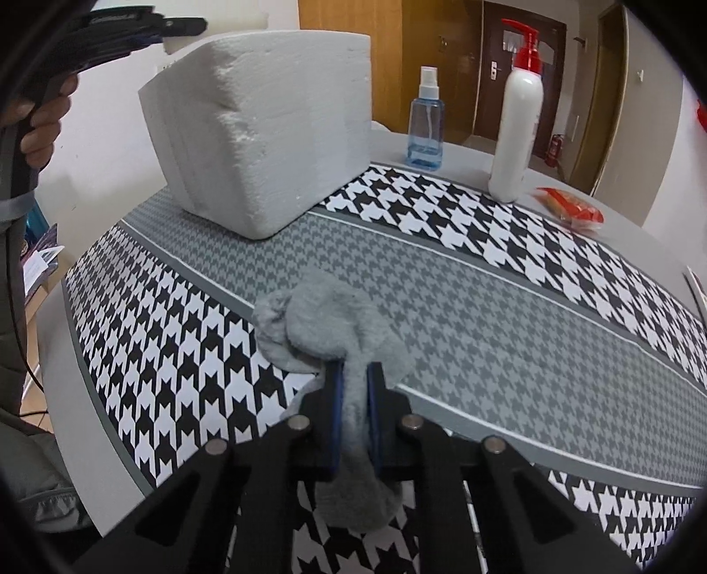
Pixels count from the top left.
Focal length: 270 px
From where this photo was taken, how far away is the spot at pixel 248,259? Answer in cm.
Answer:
I'd say 19.3 centimeters.
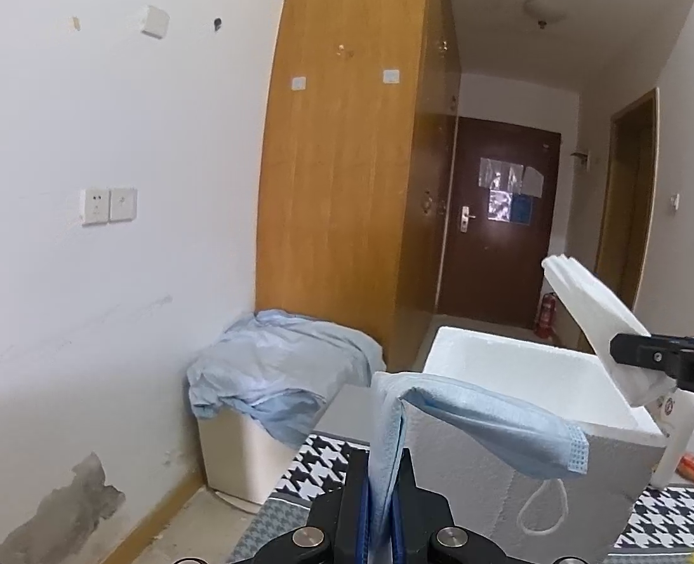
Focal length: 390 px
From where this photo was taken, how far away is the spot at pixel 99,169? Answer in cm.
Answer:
I'd say 79.2 centimeters.
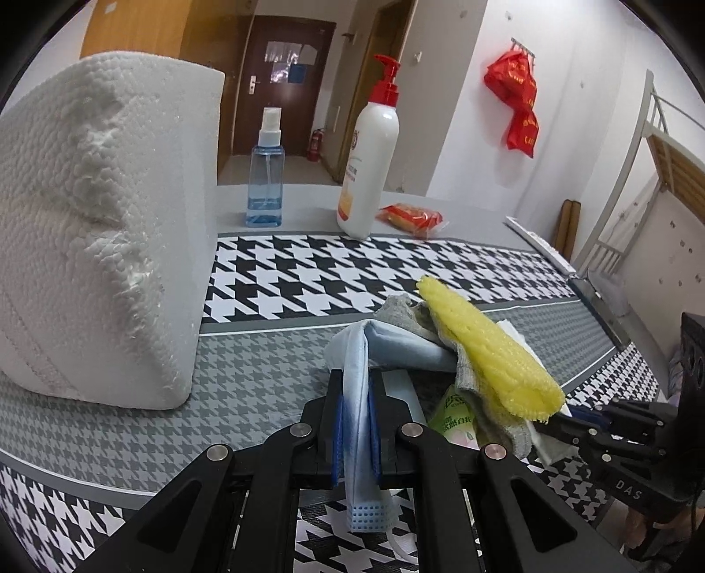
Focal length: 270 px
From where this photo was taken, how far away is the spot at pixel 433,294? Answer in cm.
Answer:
I'd say 15.2 centimeters.
